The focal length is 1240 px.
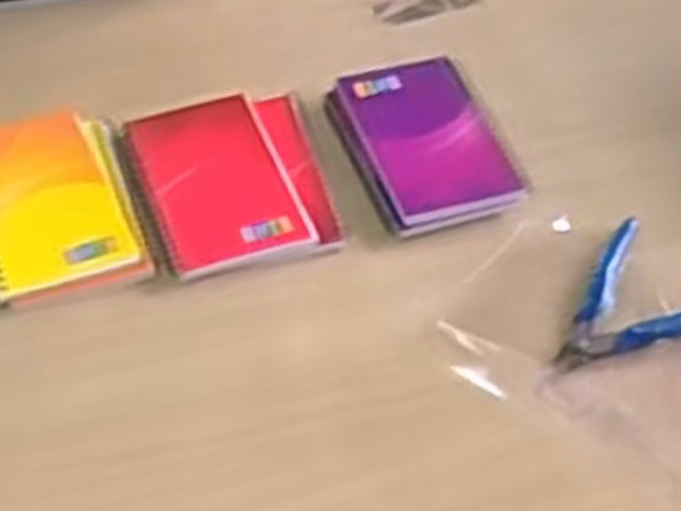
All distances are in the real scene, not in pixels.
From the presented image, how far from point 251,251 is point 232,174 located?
0.208 ft

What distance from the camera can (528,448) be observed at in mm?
653

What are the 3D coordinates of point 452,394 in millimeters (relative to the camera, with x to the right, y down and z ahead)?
(61, 76, 676)

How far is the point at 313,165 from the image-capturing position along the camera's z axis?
30.84 inches

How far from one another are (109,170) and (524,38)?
0.316m

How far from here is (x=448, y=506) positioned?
2.081 feet

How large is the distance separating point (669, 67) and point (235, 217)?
34.3 cm

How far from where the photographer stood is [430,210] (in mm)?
770

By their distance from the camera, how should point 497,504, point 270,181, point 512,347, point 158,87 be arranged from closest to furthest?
point 497,504 → point 512,347 → point 270,181 → point 158,87

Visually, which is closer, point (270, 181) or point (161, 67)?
point (270, 181)

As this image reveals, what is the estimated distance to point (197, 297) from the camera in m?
0.714

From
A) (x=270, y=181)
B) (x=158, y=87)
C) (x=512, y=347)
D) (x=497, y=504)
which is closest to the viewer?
(x=497, y=504)

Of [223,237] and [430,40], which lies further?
[430,40]

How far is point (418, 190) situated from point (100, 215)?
0.194 meters

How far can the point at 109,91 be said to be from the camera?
845 mm

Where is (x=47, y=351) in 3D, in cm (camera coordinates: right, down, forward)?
(-15.8, 5.2, 68.0)

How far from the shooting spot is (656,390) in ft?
2.258

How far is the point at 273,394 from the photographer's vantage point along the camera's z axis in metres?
0.678

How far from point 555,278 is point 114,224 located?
0.863 feet

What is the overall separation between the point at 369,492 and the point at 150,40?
39.7 cm

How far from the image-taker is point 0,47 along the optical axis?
2.826 feet

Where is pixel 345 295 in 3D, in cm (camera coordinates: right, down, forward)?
(0.3, 2.3, 72.2)

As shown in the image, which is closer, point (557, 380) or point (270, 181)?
point (557, 380)
